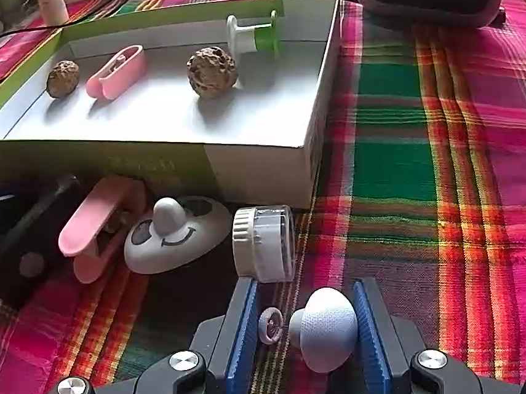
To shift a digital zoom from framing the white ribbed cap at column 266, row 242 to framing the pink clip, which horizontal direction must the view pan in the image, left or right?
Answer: left
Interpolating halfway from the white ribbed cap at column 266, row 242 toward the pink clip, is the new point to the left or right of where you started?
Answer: left
